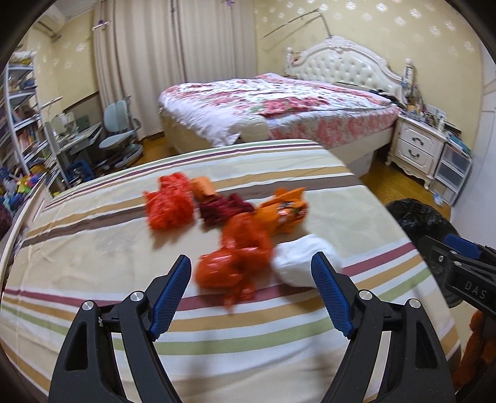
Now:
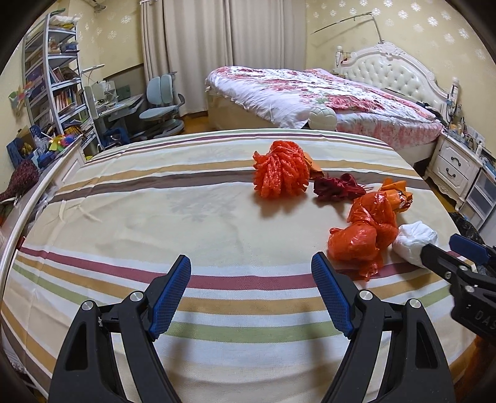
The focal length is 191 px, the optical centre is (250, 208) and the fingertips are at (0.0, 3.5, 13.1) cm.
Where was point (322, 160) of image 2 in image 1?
[224, 179]
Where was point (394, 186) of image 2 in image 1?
[283, 197]
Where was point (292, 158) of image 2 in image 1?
[172, 192]
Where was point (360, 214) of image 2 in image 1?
[226, 239]
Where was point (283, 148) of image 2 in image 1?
[167, 182]
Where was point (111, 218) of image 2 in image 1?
[60, 258]
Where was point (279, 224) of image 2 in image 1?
[165, 254]
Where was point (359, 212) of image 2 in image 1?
[226, 237]
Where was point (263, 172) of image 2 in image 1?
[151, 209]
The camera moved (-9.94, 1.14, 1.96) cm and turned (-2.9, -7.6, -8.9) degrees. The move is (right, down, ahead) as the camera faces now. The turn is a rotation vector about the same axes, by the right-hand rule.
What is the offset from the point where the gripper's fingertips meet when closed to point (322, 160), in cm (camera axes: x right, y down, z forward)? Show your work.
In image 1: (224, 179)
Lens distortion: too large to triangulate
Estimated depth ≈ 26.5 cm
Right of the camera ≈ 10.8 cm
Down from the camera ≈ -7.3 cm
Offset = (right, down, depth) − fingertips = (10.8, -7.3, 26.5) − (0.0, 3.5, 13.1) = (10.8, -10.8, 13.4) cm
If I closed now, would that point be between the fingertips? no
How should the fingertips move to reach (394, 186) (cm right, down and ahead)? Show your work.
In image 1: (283, 197)
Lens distortion: too large to triangulate
Estimated depth ≈ 16.4 cm
Right of the camera ≈ 15.8 cm
Down from the camera ≈ -2.5 cm
Offset = (right, down, depth) − fingertips = (15.8, -2.5, 16.4) − (0.0, 3.5, 13.1) = (15.8, -6.0, 3.3) cm
If I closed now, would that point be between the fingertips? no
